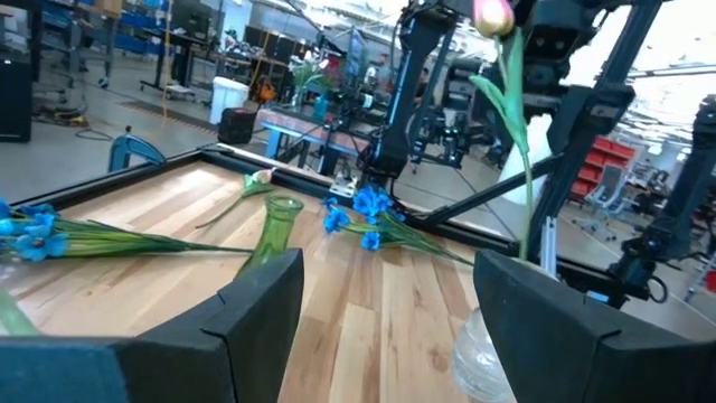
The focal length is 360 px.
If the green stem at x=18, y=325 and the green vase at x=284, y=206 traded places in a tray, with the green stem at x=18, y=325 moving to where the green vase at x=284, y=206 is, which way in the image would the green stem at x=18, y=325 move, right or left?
right
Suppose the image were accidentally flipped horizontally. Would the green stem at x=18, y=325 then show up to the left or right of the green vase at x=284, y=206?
right
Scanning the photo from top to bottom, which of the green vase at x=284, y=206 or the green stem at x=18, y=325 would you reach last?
the green stem
